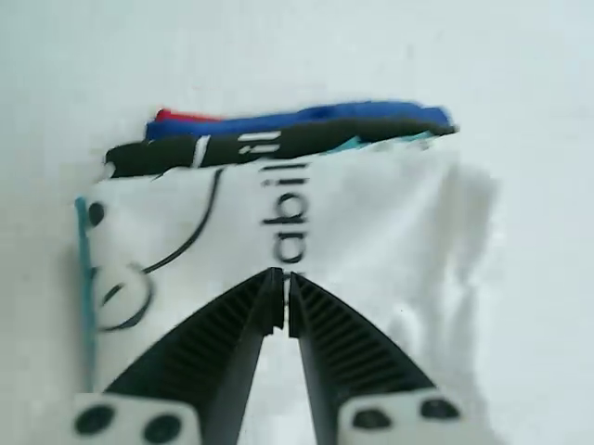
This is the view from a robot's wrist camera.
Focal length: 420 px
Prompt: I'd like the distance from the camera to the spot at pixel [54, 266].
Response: 22.4 cm.

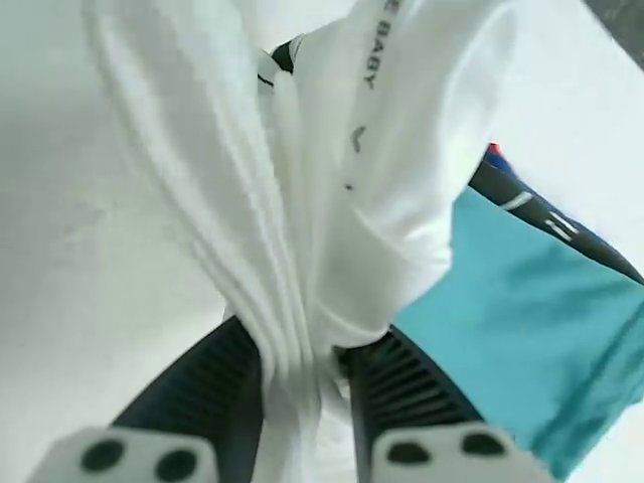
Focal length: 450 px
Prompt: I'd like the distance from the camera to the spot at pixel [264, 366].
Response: 11.1 cm.

